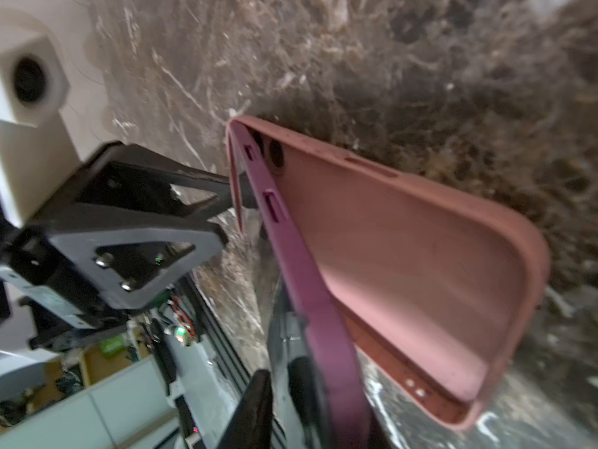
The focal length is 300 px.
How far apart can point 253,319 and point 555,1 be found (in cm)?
23.6

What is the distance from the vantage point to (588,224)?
0.065 m

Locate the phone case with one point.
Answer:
[409,249]

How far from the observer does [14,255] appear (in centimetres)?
15.0

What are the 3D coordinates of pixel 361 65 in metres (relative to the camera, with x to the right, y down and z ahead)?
(0.021, -0.050, 0.098)

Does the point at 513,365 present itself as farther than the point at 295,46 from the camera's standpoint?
No

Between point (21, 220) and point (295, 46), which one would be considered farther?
point (21, 220)

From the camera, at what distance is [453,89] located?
0.256 ft

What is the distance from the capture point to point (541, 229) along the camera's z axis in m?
0.072

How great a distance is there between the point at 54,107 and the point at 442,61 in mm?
177

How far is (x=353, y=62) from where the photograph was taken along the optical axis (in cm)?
10.0

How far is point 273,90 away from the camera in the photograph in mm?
139

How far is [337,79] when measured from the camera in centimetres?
10.8

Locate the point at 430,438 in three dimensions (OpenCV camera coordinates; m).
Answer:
(0.053, 0.081, 0.123)

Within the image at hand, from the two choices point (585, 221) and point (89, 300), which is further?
point (89, 300)

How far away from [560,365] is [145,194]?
212 millimetres

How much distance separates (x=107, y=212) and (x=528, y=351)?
18.1cm

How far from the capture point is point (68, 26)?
46.9 centimetres
